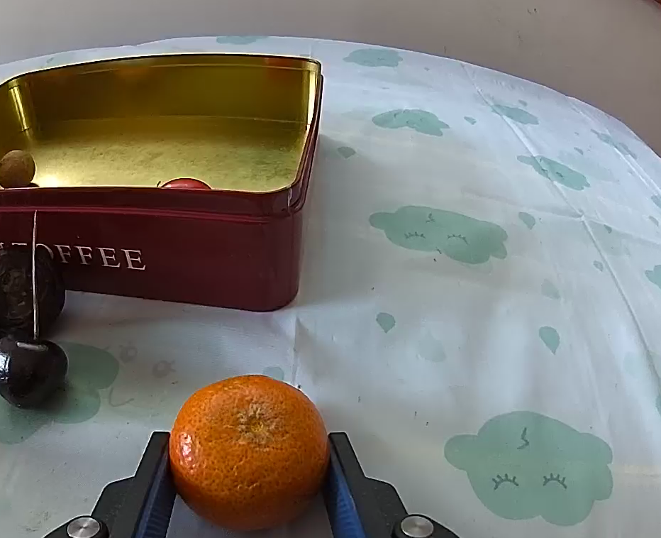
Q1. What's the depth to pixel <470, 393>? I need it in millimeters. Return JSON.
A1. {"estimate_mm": 148}

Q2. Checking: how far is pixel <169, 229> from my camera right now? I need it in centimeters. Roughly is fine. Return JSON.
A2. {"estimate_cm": 14}

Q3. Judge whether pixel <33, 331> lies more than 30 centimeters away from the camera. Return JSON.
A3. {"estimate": false}

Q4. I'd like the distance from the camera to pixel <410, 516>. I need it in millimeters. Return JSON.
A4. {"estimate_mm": 78}

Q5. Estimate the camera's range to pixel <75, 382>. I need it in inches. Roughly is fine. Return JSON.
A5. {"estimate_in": 5}

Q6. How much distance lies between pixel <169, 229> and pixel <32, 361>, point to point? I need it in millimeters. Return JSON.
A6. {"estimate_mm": 63}

